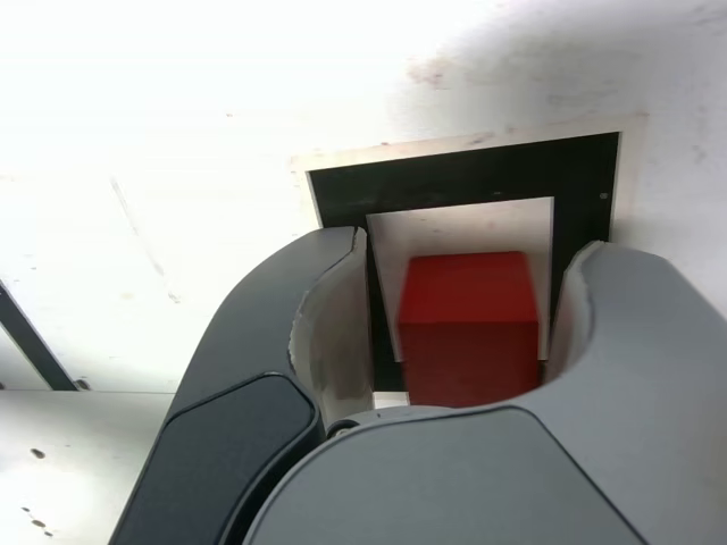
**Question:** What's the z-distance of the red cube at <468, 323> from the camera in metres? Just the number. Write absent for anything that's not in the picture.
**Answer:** 0.127

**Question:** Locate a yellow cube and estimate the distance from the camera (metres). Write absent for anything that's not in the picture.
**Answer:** absent

